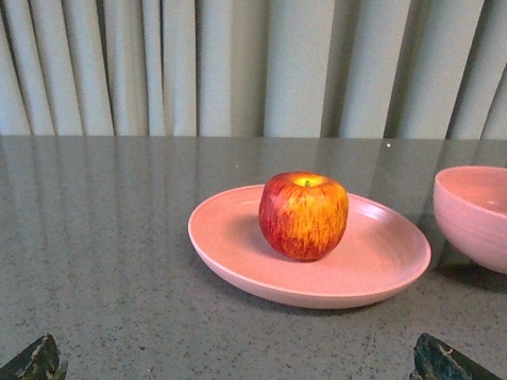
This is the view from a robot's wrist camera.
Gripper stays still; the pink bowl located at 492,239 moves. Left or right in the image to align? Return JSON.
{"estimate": "left"}
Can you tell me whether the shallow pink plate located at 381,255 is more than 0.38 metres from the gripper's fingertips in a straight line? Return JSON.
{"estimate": false}
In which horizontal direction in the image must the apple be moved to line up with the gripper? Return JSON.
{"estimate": "left"}
